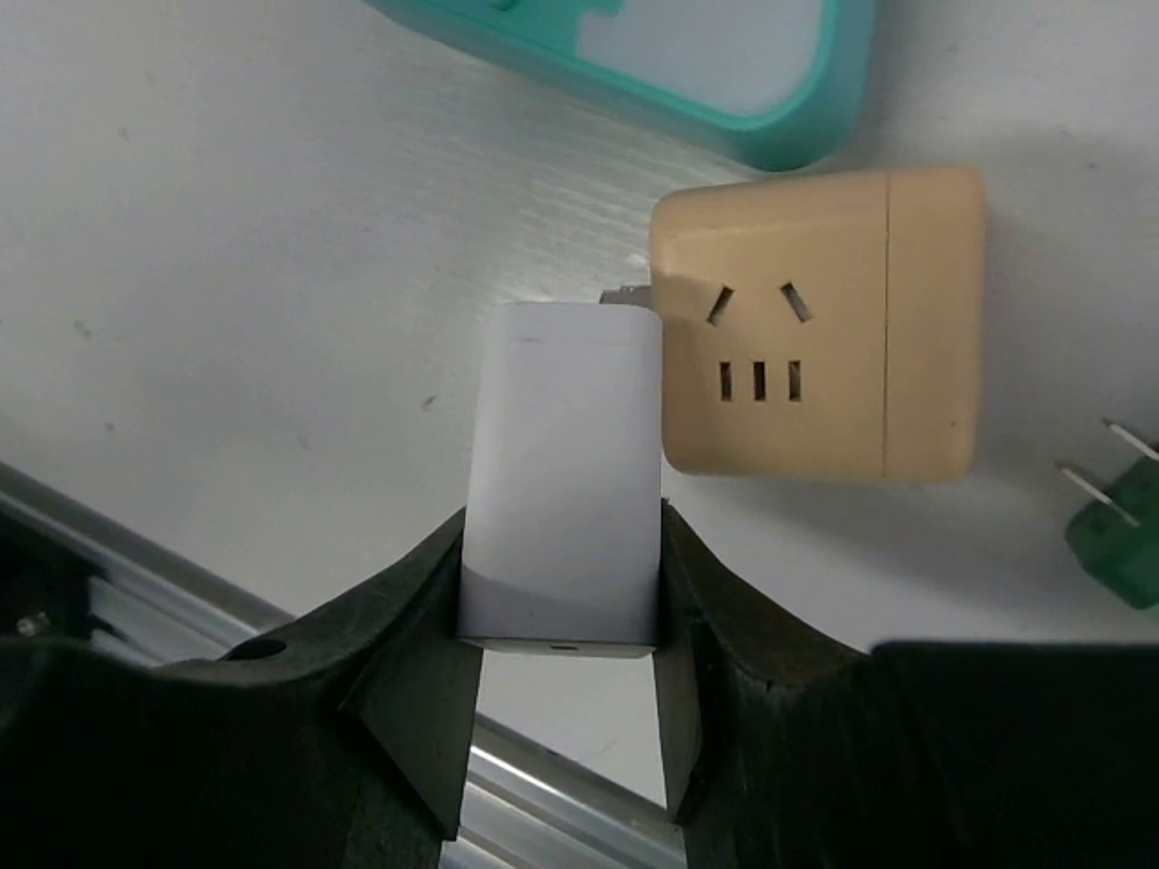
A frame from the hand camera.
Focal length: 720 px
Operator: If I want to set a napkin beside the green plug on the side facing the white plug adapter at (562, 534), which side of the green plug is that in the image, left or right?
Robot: left
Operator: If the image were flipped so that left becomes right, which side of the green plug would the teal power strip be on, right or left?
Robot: right
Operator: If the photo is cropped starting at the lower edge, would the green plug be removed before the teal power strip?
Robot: yes
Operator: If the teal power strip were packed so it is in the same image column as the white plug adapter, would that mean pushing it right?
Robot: no
